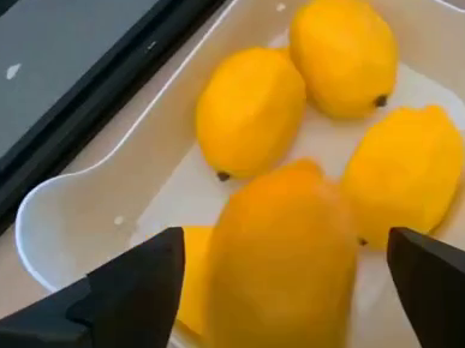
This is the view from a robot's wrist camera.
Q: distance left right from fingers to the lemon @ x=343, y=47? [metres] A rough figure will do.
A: right: 0.03 metres
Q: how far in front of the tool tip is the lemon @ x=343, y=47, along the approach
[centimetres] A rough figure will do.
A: roughly 9 centimetres
